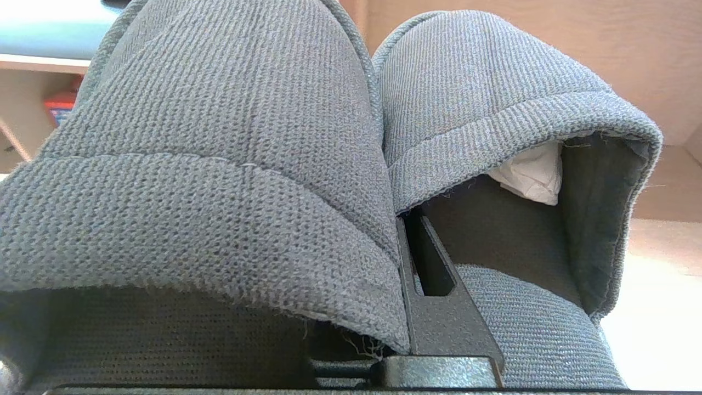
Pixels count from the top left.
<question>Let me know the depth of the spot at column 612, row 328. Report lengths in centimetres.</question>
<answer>78.9 cm.</answer>
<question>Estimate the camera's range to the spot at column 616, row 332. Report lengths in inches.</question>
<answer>30.9 in.</answer>
